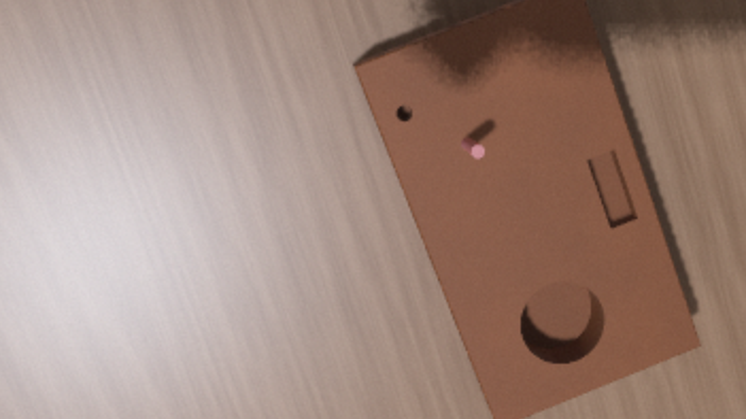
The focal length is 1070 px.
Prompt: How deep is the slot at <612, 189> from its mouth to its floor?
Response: Roughly 0.8 centimetres.

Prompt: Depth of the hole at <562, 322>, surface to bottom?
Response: Roughly 2.0 centimetres.

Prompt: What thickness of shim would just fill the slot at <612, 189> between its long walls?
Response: Roughly 1.1 centimetres.

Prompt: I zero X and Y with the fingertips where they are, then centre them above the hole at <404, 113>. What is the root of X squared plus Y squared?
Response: Roughly 4.0 centimetres.

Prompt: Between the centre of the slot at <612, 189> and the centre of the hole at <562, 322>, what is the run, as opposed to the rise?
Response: Roughly 5.1 centimetres.

